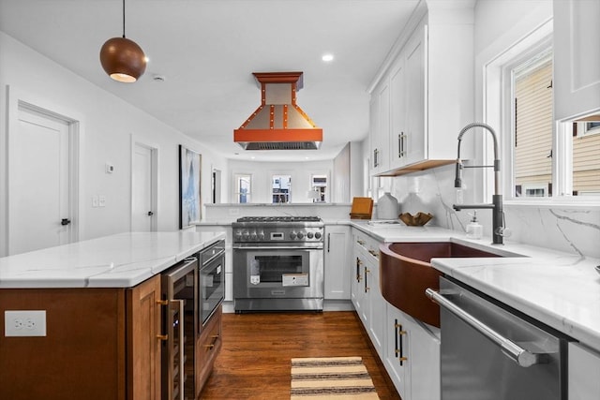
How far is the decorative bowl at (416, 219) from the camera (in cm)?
271.6
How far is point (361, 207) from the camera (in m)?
3.800
